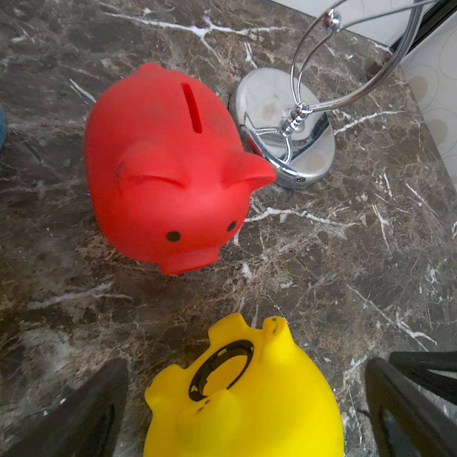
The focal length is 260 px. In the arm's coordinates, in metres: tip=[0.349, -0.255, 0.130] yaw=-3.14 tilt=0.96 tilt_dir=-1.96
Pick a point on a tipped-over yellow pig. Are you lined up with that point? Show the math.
Tipped-over yellow pig: at (251, 419)
Going straight down, the gripper lands at: (170, 356)
Offset right in the picture ≈ 0.017 m
Offset up in the picture ≈ -0.021 m
Picture right, in the arm's axes = (cos(yaw), sin(yaw)) = (cos(-3.14), sin(-3.14)) = (-1.000, -0.002)
Picture up, in the arm's axes = (-sin(yaw), cos(yaw)) = (0.002, -1.000)
Move = offset right * picture right + offset up * picture up = 0.017 * (-1.000, -0.002) + (-0.021) * (0.002, -1.000) = (-0.017, 0.021) m
Target = tip + move = (0.349, -0.255) + (-0.017, 0.021) = (0.332, -0.234) m
Distance to move = sqrt((-0.017)^2 + 0.021^2) = 0.027 m
Lined up (within 0.02 m)? 0.027 >= 0.02, so no
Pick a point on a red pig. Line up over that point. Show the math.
Red pig: at (166, 166)
Going straight down, the gripper lands at: (170, 356)
Offset right in the picture ≈ -0.036 m
Offset up in the picture ≈ 0.077 m
Picture right, in the arm's axes = (cos(yaw), sin(yaw)) = (cos(-3.14), sin(-3.14)) = (-1.000, -0.002)
Picture up, in the arm's axes = (-sin(yaw), cos(yaw)) = (0.002, -1.000)
Move = offset right * picture right + offset up * picture up = -0.036 * (-1.000, -0.002) + 0.077 * (0.002, -1.000) = (0.036, -0.077) m
Target = tip + move = (0.349, -0.255) + (0.036, -0.077) = (0.385, -0.332) m
Distance to move = sqrt(0.036^2 + (-0.077)^2) = 0.085 m
Lined up to begin with (within 0.02 m)? 0.085 >= 0.02, so no
